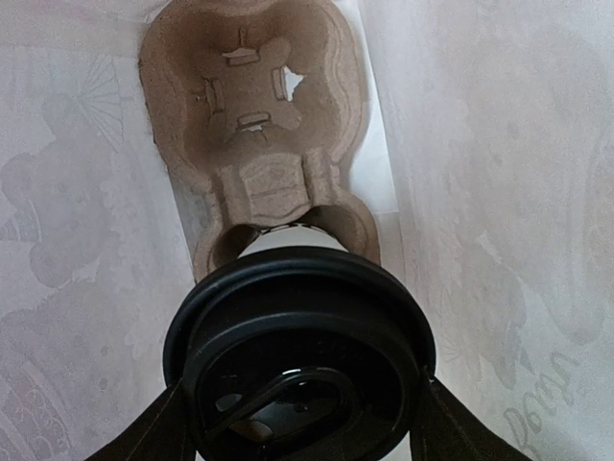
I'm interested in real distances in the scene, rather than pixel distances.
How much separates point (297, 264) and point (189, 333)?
3.7cm

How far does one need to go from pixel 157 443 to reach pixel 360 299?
0.206 feet

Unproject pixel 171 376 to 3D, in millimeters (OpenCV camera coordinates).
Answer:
(-38, 45, 88)

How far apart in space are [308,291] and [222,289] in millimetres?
24

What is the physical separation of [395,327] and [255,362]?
37mm

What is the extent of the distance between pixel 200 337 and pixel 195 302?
10mm

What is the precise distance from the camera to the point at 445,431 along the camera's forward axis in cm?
6.5

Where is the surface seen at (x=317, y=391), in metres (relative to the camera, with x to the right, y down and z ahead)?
(0.005, 0.042, 0.079)

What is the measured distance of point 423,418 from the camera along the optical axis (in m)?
0.077

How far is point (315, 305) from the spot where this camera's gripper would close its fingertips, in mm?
38

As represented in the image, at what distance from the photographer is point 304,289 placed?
8.1 centimetres

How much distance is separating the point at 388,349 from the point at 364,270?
0.021 meters

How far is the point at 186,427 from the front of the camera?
0.078 metres

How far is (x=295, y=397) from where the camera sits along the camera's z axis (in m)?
0.080

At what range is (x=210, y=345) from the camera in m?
0.074

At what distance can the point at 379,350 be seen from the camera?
0.074 m

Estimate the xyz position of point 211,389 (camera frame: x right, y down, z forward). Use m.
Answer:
(-0.023, 0.042, 0.078)

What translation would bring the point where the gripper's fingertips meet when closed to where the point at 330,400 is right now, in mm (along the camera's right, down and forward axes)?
(7, -6, -14)

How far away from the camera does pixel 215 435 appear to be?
0.078m

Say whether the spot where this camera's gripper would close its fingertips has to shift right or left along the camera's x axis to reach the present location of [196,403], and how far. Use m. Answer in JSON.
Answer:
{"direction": "left", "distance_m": 0.029}

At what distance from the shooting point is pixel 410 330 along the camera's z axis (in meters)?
0.087
